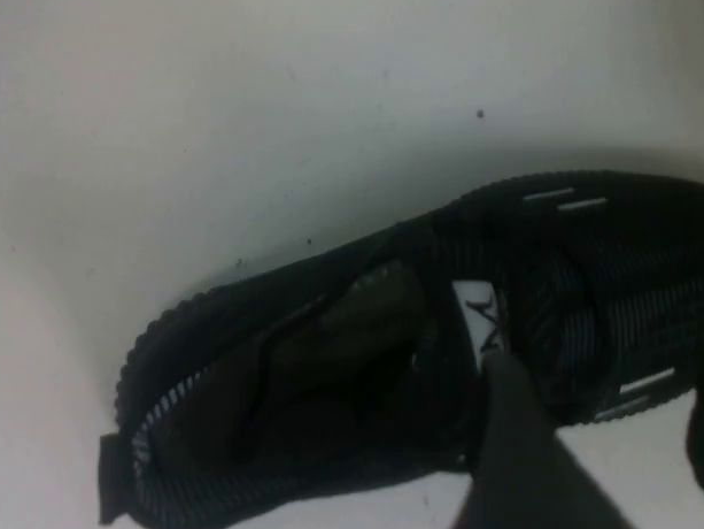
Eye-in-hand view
- How far into the scene is the spot at pixel 176,514, counting from the camera (cm)?
- The scene depth at the spot at pixel 176,514 is 24.9 cm.
- From the viewpoint of this shot, is the spot at pixel 37,506 under 50 cm away? (yes/no)
- Yes.
- How far is the spot at pixel 449,167 from the spot at pixel 232,159 (cm)?
- The segment joining the spot at pixel 449,167 and the spot at pixel 232,159 has a length of 9.5 cm.
- Compute the depth of the spot at pixel 232,159 in camera coordinates. In cm, please.
- The spot at pixel 232,159 appears at a camera distance of 30.2 cm.
- Distance from camera to the spot at pixel 449,167: does it exceed 50 cm? (yes/no)
- No.
- I'd like the distance from the camera to the spot at pixel 378,30. In cm, please.
- The z-distance from the camera to the spot at pixel 378,30 is 31.5 cm.
- camera to the spot at pixel 479,21 distance pls
In cm, please.
- The camera sees the spot at pixel 479,21 at a depth of 31.8 cm.
- How far does the camera sit from the spot at pixel 62,314 (cm)?
- The distance between the lens and the spot at pixel 62,314 is 28.7 cm.
